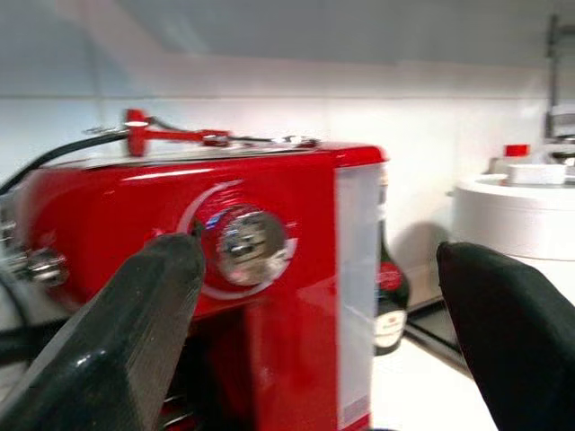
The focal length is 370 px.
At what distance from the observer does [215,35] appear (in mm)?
403

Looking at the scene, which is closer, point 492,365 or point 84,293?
point 492,365

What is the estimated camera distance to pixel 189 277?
83 millimetres

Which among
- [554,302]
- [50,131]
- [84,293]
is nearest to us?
[554,302]

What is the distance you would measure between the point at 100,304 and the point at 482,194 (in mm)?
463

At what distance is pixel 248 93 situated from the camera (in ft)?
1.428

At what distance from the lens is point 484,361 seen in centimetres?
7.9

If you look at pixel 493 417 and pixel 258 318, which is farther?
pixel 258 318

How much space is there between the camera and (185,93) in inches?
15.69

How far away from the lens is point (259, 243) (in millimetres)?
207

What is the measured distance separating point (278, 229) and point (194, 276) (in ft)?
0.418

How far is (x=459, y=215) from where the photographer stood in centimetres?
48.7

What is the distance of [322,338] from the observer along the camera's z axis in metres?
0.257

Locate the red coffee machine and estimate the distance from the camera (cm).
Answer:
(225, 270), 19.8 cm

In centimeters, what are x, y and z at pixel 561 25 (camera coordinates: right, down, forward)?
(56.6, -39.5, 76.5)

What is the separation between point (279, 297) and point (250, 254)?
4.5cm

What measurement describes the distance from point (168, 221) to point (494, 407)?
160 millimetres

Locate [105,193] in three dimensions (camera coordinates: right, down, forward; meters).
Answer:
(-0.089, -0.010, 0.178)
